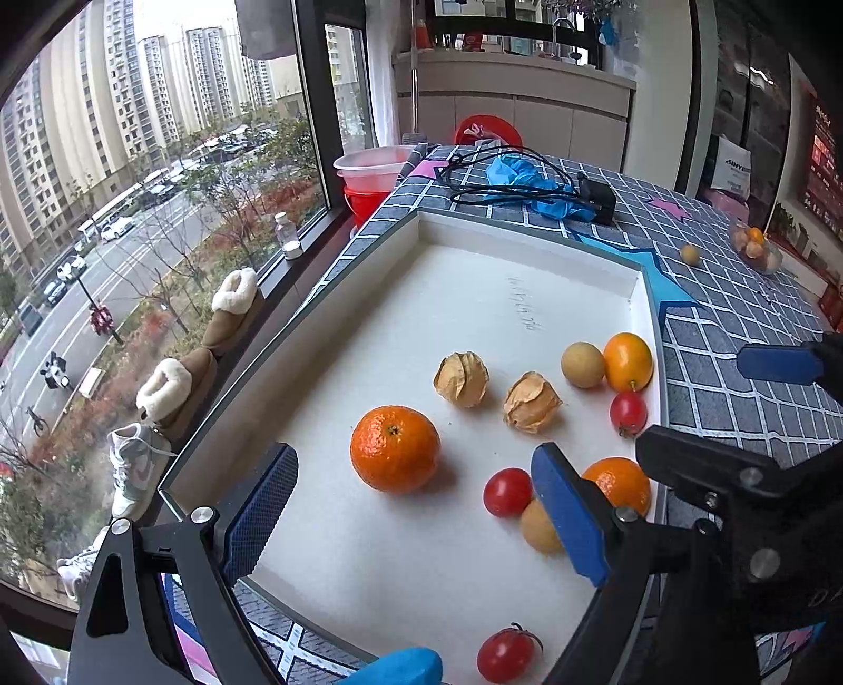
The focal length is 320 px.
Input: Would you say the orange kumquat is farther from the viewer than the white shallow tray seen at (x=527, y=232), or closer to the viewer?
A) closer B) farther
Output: A
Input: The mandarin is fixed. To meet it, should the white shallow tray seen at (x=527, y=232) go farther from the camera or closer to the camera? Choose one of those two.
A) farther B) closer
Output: B
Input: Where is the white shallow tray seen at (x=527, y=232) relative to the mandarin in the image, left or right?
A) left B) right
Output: B
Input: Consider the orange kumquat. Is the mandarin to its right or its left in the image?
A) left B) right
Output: A
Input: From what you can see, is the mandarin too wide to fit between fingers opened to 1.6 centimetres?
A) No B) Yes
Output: B
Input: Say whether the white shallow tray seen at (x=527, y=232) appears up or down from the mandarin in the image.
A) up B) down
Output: A
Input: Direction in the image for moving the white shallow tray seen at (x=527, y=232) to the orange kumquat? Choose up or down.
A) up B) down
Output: B
